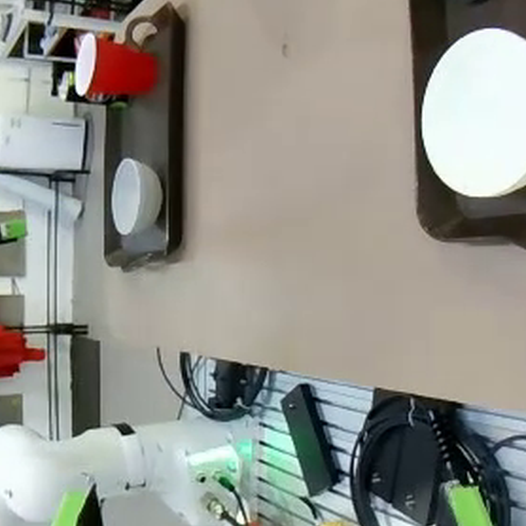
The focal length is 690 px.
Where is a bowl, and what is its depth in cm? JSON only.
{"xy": [135, 201], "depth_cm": 100.8}
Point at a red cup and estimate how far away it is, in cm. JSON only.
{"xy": [110, 69], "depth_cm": 97.8}
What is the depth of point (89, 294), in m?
4.142
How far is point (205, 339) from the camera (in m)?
0.903
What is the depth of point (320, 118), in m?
0.668
